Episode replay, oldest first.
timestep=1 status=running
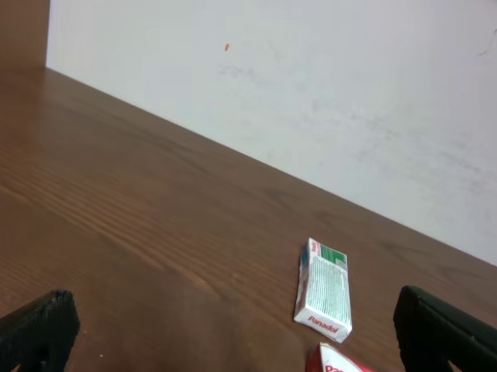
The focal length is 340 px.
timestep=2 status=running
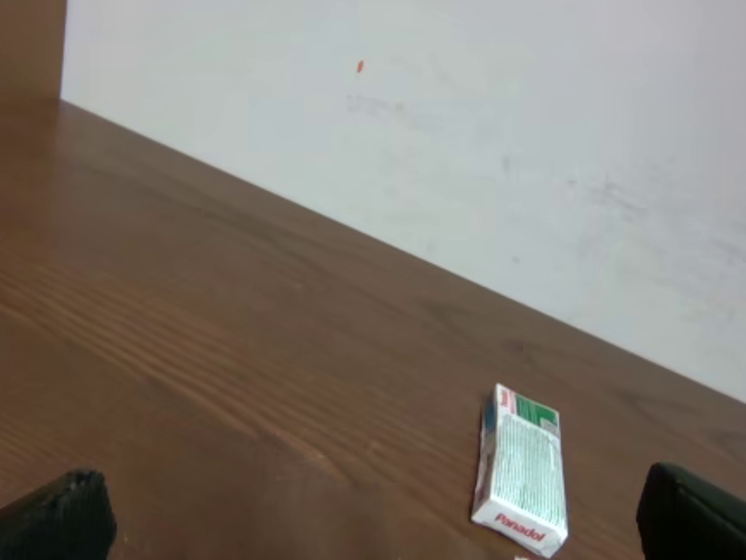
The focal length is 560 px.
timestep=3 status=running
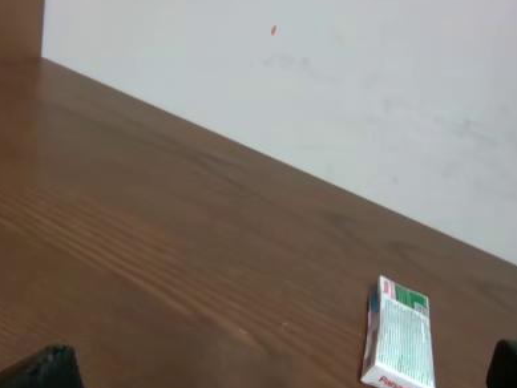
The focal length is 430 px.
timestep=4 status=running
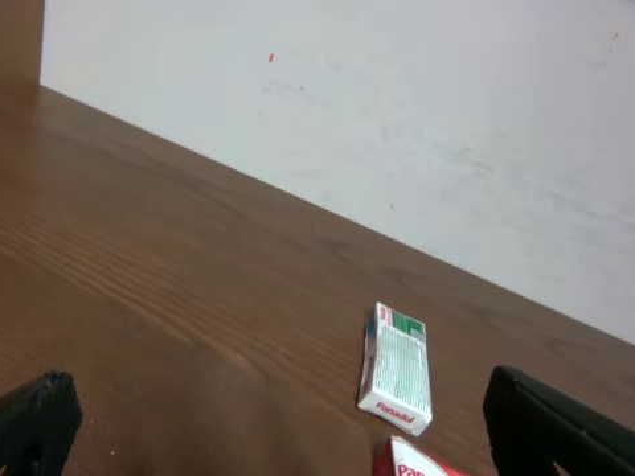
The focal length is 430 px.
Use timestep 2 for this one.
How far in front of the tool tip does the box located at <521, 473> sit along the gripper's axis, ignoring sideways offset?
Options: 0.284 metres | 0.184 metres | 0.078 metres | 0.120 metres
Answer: 0.184 metres
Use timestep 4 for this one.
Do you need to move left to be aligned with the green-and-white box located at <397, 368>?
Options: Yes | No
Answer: No
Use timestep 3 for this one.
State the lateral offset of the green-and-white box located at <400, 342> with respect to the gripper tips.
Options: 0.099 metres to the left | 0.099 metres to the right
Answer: 0.099 metres to the right
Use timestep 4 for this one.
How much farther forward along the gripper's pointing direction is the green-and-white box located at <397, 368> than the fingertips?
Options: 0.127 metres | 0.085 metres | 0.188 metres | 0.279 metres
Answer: 0.188 metres
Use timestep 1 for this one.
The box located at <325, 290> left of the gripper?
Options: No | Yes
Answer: No
